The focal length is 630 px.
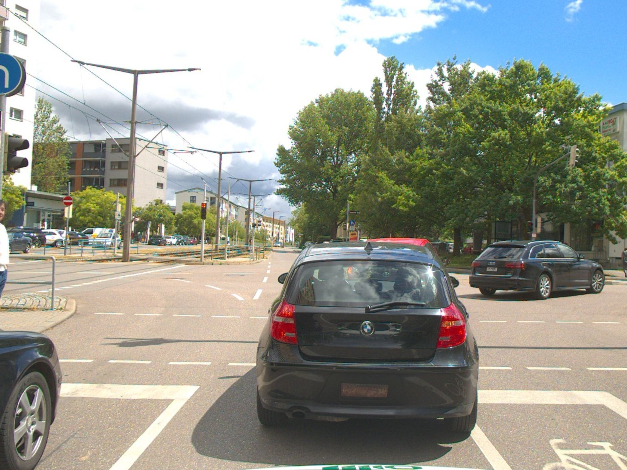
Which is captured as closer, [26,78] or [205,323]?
[26,78]

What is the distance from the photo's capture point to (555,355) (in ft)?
26.6

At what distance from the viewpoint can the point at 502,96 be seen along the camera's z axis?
38506 millimetres

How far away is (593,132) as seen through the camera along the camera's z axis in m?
40.8

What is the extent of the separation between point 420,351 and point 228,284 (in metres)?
15.4

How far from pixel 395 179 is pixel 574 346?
42473mm

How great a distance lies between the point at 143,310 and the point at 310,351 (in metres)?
8.54

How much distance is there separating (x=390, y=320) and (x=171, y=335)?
5.76 m

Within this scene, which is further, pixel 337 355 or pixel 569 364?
pixel 569 364

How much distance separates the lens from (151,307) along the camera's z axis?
41.7 ft

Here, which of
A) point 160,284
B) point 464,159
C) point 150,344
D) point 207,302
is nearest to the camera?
point 150,344

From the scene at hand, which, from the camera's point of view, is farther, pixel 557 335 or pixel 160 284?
pixel 160 284

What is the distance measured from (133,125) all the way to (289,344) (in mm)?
30927

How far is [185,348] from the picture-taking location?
8386 millimetres

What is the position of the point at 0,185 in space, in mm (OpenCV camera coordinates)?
(-23773, -3583, 49095)

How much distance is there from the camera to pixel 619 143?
42028 mm

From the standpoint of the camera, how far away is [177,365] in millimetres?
7277

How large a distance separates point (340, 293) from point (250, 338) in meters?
4.50

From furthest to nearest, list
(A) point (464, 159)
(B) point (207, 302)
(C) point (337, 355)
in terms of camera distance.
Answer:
1. (A) point (464, 159)
2. (B) point (207, 302)
3. (C) point (337, 355)

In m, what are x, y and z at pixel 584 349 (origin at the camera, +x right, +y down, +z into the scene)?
(3.69, 1.49, 8.48)

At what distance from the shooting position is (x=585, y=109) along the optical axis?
37.4m

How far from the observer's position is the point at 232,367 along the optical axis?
286 inches

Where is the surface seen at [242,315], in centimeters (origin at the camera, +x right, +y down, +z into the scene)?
(-132, 142, 1186)
